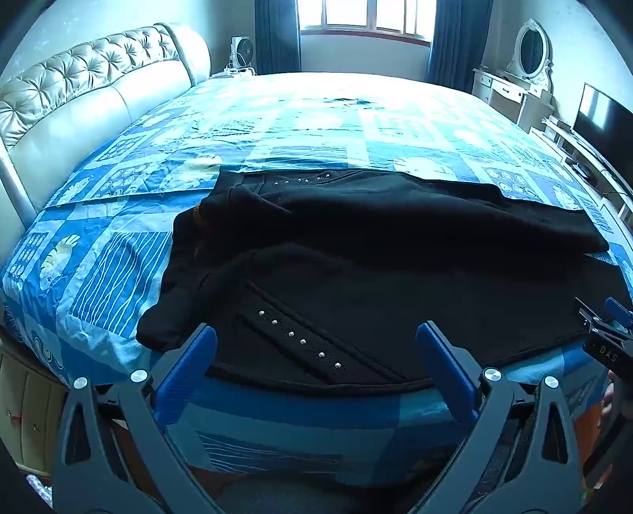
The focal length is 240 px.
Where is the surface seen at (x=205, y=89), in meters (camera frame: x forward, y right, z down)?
(0.992, -0.598, -0.896)

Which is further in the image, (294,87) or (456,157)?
(294,87)

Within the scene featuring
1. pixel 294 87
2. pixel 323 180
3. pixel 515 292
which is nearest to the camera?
pixel 515 292

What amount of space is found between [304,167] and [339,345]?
0.957 ft

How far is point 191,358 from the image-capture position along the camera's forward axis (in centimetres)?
8.3

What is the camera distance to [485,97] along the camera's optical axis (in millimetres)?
1762

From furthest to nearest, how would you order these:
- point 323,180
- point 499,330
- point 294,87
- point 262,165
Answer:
point 294,87 > point 262,165 > point 323,180 > point 499,330

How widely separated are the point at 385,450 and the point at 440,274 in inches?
6.72

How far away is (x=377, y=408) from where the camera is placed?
0.510ft

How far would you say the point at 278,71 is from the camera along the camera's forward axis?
2171 mm

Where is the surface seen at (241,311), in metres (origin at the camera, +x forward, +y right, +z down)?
(0.197, -0.064, 0.047)

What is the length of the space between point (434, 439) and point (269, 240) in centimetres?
24.1

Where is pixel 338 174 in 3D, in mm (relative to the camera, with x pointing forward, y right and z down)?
(338, 31, -118)

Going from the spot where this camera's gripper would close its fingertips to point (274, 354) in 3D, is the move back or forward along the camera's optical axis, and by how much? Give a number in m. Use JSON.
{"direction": "forward", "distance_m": 0.045}

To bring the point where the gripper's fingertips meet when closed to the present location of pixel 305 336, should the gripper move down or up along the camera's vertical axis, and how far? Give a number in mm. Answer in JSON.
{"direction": "down", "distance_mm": 28}

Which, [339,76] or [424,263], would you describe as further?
[339,76]

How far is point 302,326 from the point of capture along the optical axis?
0.19 m

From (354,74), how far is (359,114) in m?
0.89

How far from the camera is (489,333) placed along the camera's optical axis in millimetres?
180

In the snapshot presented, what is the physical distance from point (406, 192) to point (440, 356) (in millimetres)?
217

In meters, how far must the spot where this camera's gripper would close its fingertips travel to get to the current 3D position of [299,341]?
0.06

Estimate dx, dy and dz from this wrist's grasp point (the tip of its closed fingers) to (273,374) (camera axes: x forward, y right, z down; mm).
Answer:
(34, -32, 54)

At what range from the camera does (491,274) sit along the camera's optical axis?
221mm

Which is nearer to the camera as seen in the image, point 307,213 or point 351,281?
point 351,281

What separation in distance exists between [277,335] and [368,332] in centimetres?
7.2

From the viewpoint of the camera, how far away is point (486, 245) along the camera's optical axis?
23.9cm

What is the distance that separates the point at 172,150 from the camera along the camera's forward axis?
471 mm
